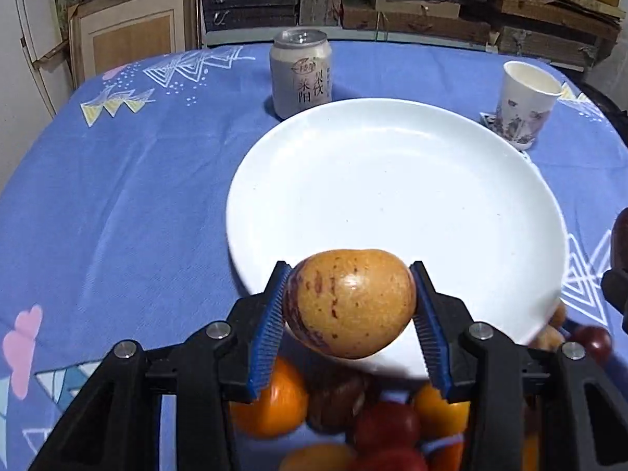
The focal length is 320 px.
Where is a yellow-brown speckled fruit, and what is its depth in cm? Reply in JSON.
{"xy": [348, 302], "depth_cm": 8.8}
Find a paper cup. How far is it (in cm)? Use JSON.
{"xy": [530, 91], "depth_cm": 27.1}
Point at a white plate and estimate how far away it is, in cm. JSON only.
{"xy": [412, 180], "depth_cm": 27.5}
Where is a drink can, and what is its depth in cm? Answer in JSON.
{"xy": [299, 56], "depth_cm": 28.2}
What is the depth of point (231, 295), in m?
0.20
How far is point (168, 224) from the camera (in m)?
0.23
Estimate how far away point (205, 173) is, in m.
0.28
